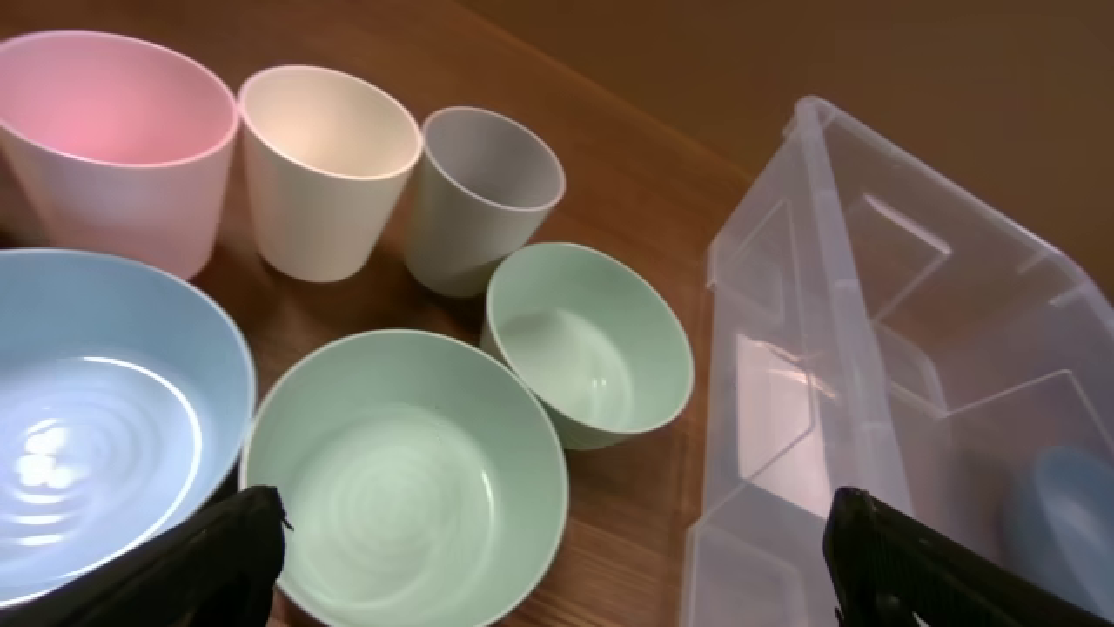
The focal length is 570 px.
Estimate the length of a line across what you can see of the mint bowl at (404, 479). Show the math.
Physical span ≈ 11.8 cm
Opposite edges: (248, 478), (566, 478)
Span in the image = 566 - 248 = 318 px
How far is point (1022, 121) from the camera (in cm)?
53.8
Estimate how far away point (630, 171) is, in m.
0.507
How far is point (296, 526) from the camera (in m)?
0.220
